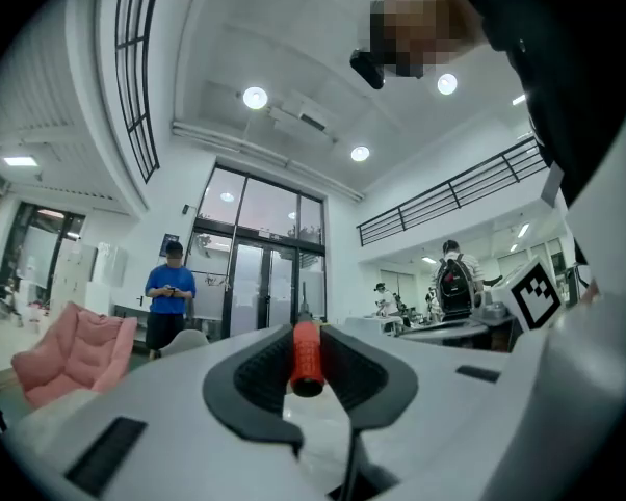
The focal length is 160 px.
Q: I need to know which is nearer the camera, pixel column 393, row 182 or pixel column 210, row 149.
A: Pixel column 210, row 149
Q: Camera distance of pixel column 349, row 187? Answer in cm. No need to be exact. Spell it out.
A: Five hundred sixty-four centimetres
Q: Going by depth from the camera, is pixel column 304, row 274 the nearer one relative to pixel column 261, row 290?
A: Nope
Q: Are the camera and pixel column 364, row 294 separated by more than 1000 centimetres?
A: Nope
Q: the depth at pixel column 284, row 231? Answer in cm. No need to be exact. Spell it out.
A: Four hundred nineteen centimetres
